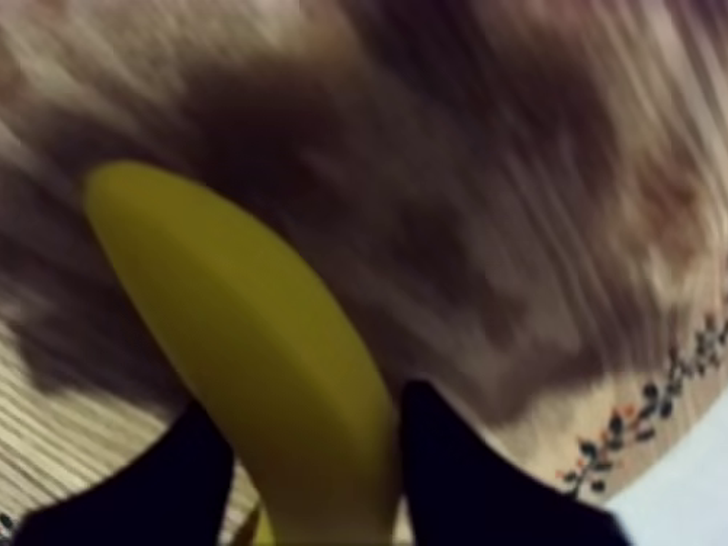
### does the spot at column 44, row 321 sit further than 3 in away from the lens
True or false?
true

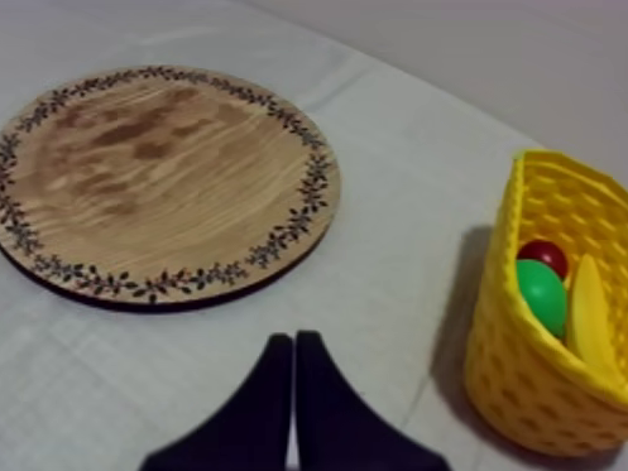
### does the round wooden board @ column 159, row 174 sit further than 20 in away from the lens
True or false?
false

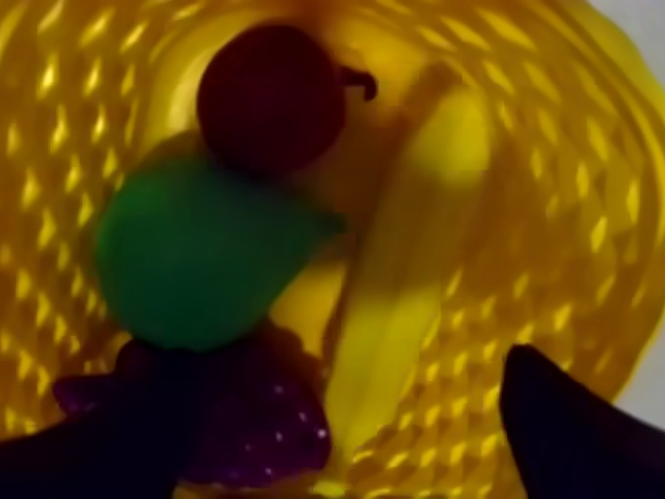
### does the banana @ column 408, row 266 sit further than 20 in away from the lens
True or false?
false

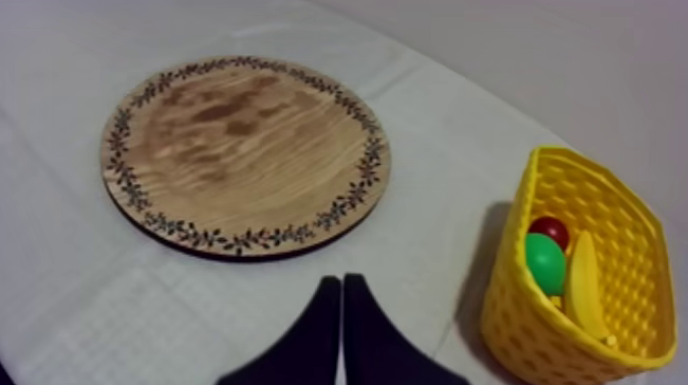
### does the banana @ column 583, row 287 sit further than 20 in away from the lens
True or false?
false

